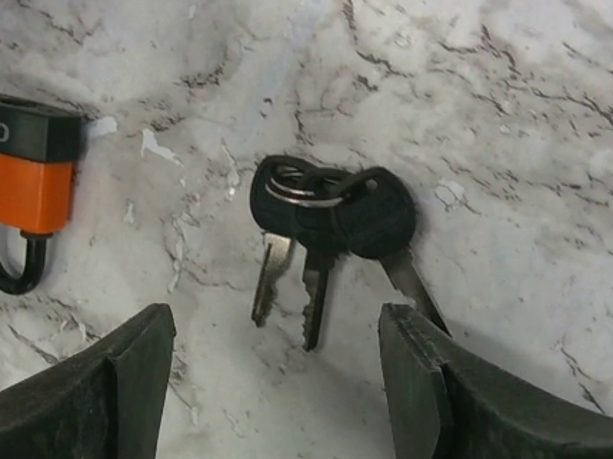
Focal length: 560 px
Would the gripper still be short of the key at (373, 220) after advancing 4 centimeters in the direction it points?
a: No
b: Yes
a: No
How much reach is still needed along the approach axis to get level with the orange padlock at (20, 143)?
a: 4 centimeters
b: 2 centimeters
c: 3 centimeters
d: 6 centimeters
d: 6 centimeters
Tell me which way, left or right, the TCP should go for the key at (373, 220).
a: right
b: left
a: right
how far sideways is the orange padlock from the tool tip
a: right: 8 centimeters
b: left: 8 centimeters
b: left: 8 centimeters
